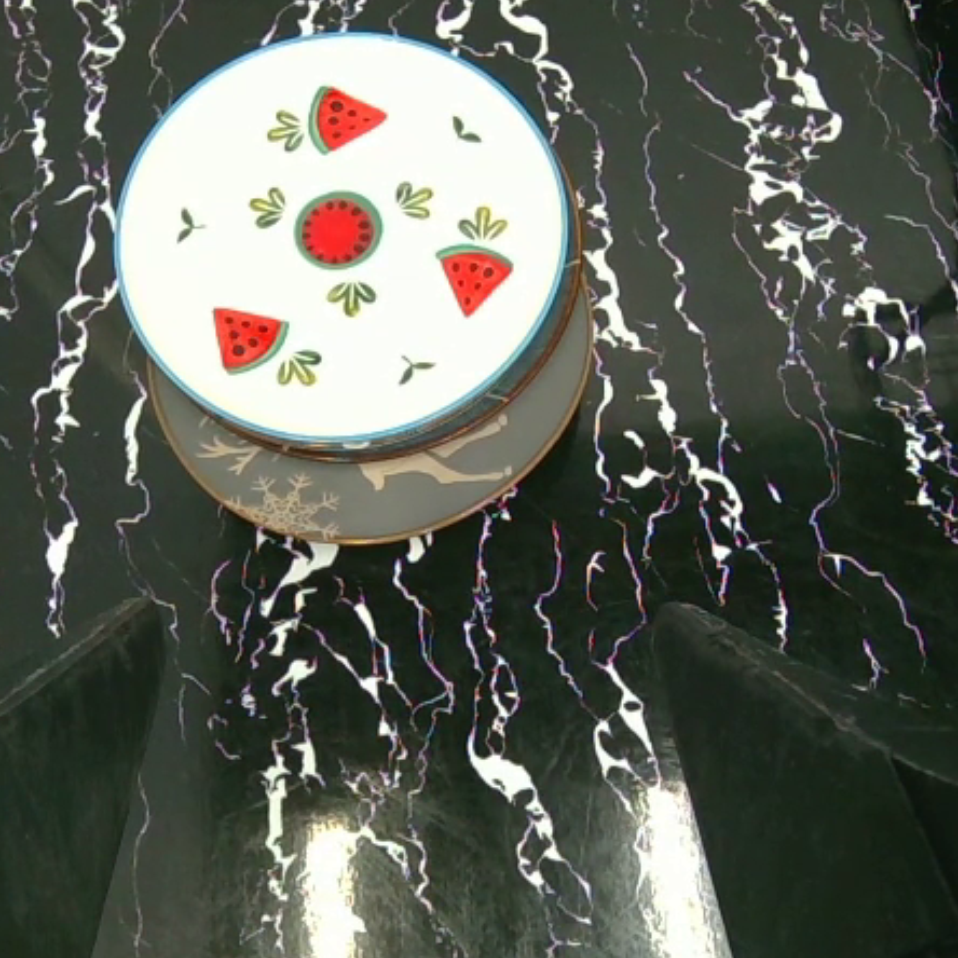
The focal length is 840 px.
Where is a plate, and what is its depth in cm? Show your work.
Pixel: (344, 227)
Edge pixels: (117, 240), (568, 240)
Apparent size = 568 - 117 = 451 px
Actual size ≈ 20.6 cm
Depth = focal length · actual size / apparent size = 840 · 20.6 / 451 = 38.4 cm
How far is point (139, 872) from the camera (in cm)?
36.4
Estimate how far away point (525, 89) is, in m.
0.479
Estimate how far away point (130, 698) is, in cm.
13.2
